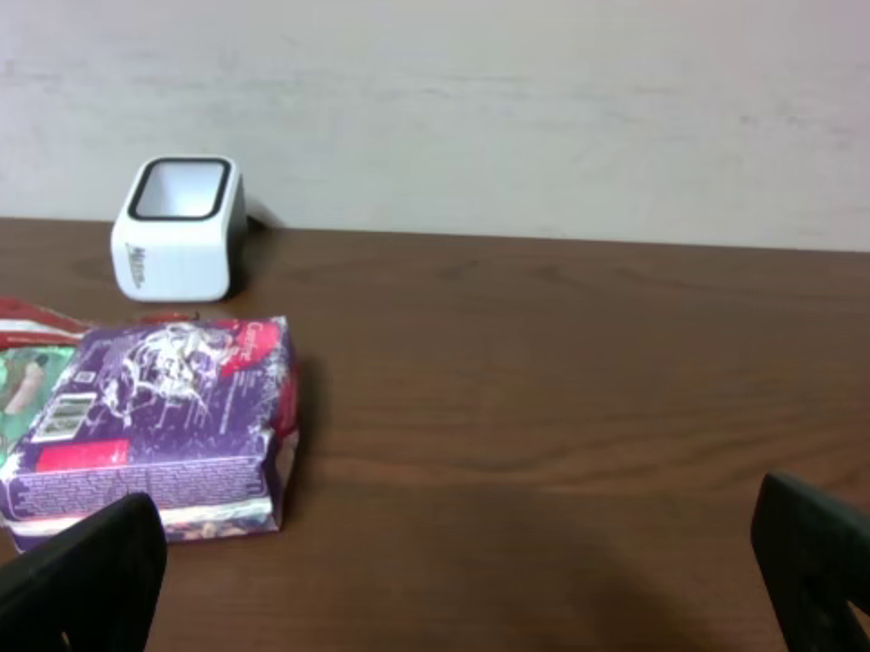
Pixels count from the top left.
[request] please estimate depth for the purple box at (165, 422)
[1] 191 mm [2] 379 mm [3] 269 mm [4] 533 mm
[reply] [3] 269 mm
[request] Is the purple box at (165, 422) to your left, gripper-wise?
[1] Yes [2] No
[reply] [1] Yes
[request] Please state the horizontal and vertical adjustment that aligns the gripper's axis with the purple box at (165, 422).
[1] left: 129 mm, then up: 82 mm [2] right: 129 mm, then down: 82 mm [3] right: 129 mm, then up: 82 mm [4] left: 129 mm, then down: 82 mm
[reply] [4] left: 129 mm, then down: 82 mm
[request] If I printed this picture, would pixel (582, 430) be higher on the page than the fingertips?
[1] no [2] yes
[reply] [2] yes
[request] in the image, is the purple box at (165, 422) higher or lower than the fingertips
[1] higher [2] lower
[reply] [1] higher
